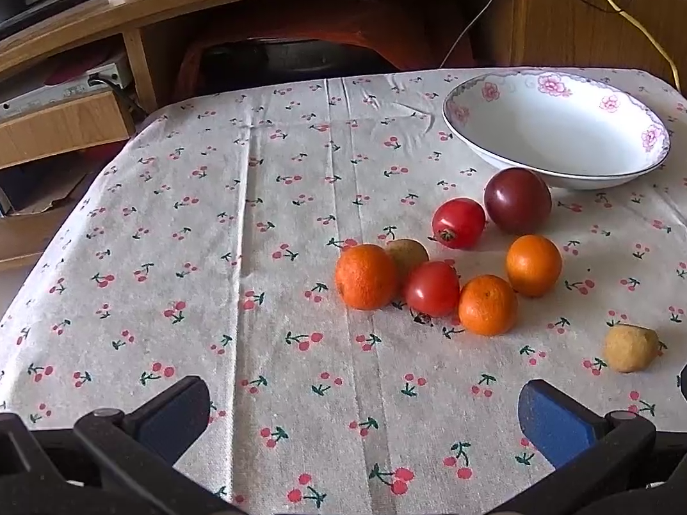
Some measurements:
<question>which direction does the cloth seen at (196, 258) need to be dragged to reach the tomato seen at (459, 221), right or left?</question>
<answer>Right</answer>
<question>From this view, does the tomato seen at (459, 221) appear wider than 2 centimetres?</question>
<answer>Yes</answer>
